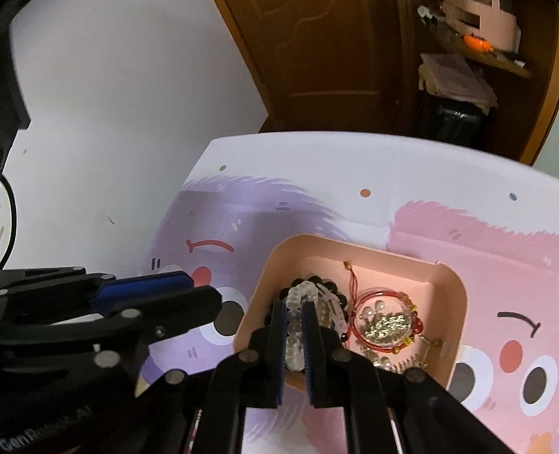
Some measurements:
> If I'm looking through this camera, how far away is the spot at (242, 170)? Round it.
14 inches
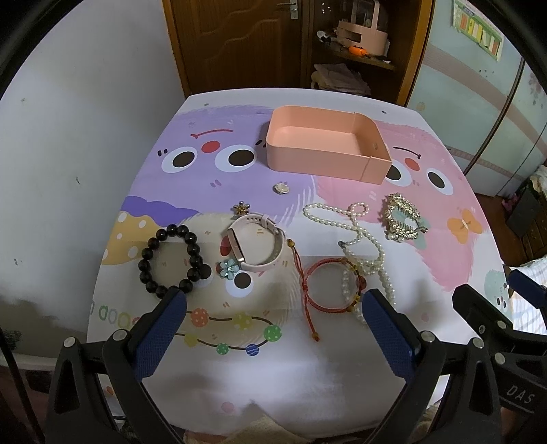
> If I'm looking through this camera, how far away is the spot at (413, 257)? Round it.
9 inches
